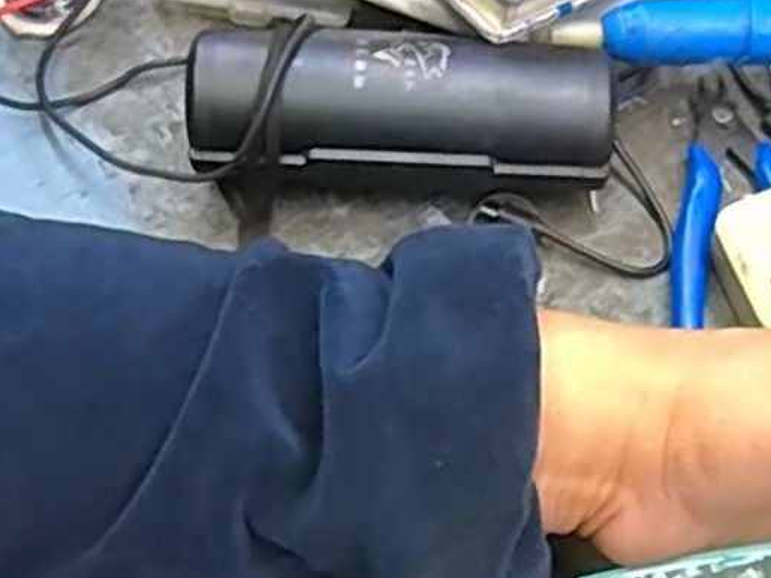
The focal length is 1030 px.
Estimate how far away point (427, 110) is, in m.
0.35
